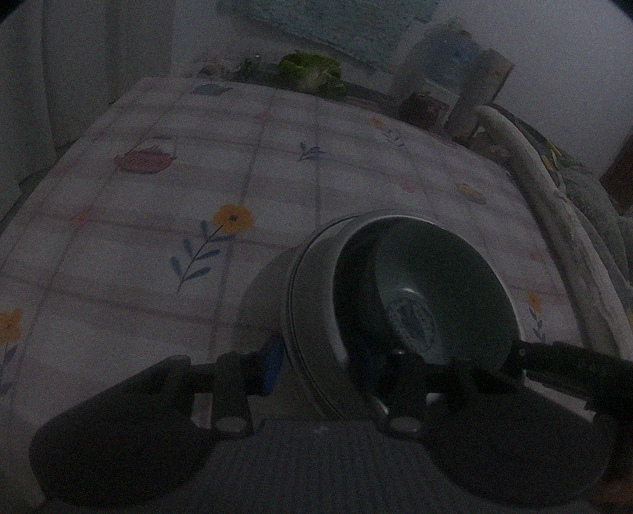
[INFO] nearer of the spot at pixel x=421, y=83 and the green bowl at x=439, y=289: The green bowl at x=439, y=289
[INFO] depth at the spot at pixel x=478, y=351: 18.7 cm
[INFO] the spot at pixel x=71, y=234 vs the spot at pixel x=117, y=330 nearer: The spot at pixel x=117, y=330
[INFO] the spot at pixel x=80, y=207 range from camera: 20.9 cm
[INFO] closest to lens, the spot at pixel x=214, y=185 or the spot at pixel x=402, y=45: The spot at pixel x=214, y=185
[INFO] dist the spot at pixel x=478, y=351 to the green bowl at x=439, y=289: 5.9 cm
